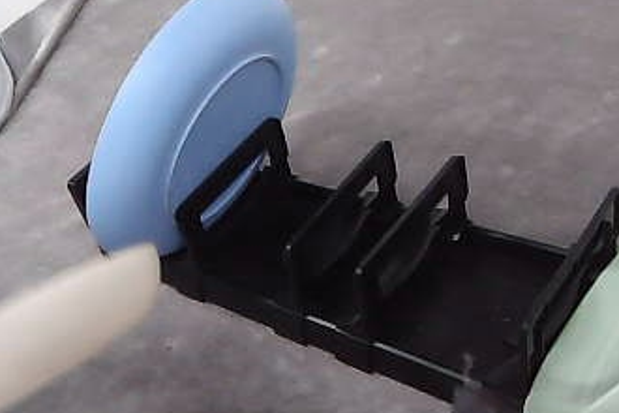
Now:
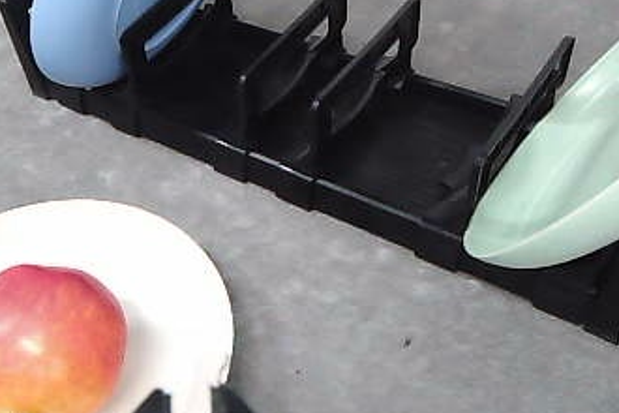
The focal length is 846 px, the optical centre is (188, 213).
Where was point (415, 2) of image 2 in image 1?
[458, 159]
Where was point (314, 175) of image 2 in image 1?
[371, 338]
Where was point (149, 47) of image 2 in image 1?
[205, 217]
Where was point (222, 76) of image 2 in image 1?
[278, 239]
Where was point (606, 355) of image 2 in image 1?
out of view
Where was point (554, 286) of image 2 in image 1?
out of view
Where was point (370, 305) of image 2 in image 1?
out of view
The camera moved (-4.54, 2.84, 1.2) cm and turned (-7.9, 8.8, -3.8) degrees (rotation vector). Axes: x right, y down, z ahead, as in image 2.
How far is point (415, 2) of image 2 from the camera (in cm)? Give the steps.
In image 1: (458, 159)
Lens distortion: small
Corrected for the turn = (458, 159) rotated by (7.9, -8.8, 3.8) degrees = (330, 58)
Parallax in x = 330 - 415 = -85 px
Pixels from centre = 330 - 188 = 142 px
Depth = (focal length * move right - pixels from centre * move ahead) / parallax = (846 * (-4.54) - 142 * 1.2) / (-85) = (-3840.84 - 170.4) / (-85) = -4011.24 / (-85) = 47.2 cm
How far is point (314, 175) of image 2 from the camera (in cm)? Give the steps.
In image 1: (371, 338)
Lens distortion: small
Corrected for the turn = (371, 338) rotated by (7.9, -8.8, 3.8) degrees = (232, 226)
Parallax in x = 232 - 314 = -82 px
Pixels from centre = 232 - 188 = 44 px
Depth = (focal length * move right - pixels from centre * move ahead) / parallax = (846 * (-4.54) - 44 * 1.2) / (-82) = (-3840.84 - 52.8) / (-82) = -3893.64 / (-82) = 47.5 cm
